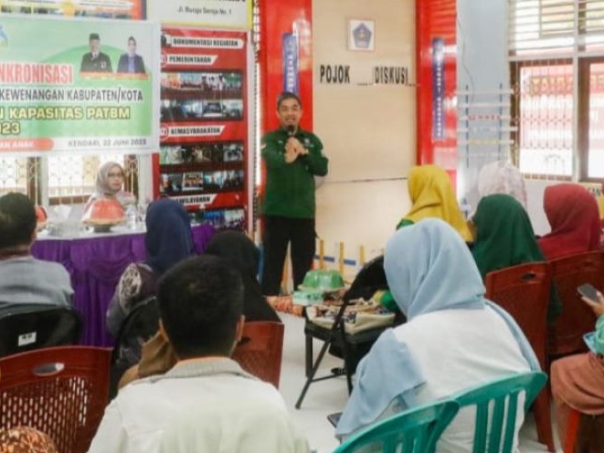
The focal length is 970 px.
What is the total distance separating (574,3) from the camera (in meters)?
8.30

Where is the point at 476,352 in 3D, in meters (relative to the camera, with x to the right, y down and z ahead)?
(0.44, 0.31, 2.46)

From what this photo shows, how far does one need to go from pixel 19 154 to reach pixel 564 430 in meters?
4.15

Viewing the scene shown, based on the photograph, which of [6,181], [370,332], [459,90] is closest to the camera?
[370,332]

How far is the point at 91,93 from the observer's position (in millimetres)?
6636

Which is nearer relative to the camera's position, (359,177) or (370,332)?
(370,332)

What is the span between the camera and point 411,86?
8554mm

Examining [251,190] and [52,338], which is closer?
[52,338]

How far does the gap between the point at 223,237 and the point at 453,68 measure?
545 cm

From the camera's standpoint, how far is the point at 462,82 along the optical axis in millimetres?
9095

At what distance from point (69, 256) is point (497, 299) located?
9.31 ft

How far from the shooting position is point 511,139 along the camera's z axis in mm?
8918

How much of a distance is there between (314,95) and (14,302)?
4.87 meters

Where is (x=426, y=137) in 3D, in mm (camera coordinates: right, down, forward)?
(1095, -787, 8616)

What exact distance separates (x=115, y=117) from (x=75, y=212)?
78cm

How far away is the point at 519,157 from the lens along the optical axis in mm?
8893

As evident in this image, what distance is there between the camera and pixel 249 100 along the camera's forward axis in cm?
755

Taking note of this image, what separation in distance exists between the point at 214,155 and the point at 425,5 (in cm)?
248

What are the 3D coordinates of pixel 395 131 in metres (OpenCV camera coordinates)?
(0.81, -0.82, 8.47)

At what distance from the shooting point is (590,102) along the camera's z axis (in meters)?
8.36

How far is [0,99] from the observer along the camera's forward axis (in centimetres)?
625

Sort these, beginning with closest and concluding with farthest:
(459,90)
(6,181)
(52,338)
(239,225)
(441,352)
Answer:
(441,352) < (52,338) < (6,181) < (239,225) < (459,90)
